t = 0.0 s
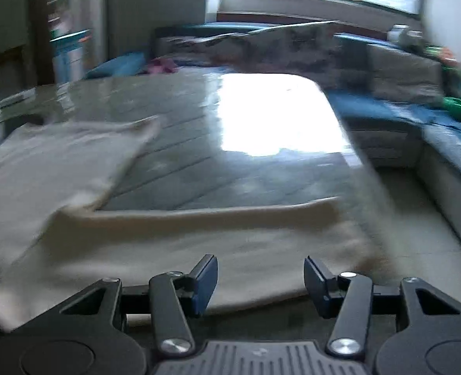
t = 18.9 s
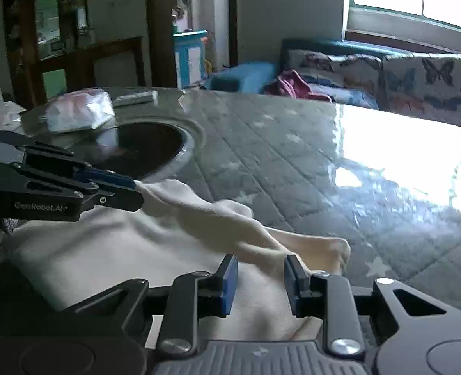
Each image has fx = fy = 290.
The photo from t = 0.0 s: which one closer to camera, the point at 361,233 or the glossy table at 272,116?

Between the point at 361,233 and the glossy table at 272,116, the one closer to the camera is the point at 361,233.

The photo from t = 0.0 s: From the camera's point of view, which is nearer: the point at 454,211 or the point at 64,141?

Of the point at 454,211 and the point at 64,141, nearest the camera position is the point at 64,141.

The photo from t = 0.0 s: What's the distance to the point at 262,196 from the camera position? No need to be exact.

The point at 262,196 lies at roughly 10 inches from the camera.

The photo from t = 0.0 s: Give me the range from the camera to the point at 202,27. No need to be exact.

The range from the camera to the point at 202,27 is 71 inches.

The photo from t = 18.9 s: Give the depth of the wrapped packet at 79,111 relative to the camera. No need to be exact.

The camera sees the wrapped packet at 79,111 at a depth of 19 inches.

